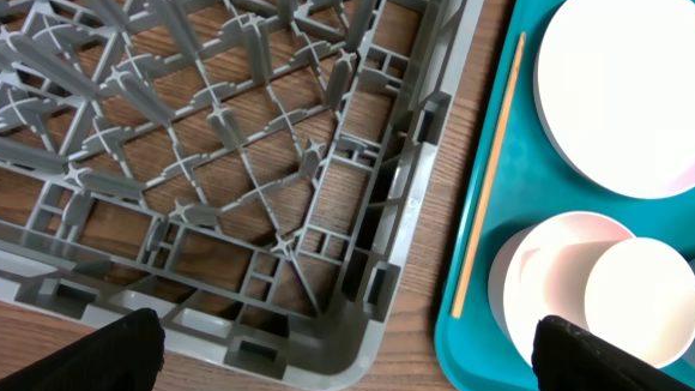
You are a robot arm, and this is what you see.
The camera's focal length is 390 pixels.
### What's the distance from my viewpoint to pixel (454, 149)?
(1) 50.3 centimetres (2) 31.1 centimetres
2

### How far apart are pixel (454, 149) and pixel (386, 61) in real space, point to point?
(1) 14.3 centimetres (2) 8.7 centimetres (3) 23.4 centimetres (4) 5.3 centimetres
2

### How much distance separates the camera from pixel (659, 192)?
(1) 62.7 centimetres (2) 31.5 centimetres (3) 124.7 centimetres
2

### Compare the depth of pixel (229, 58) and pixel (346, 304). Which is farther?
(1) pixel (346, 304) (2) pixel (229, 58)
2

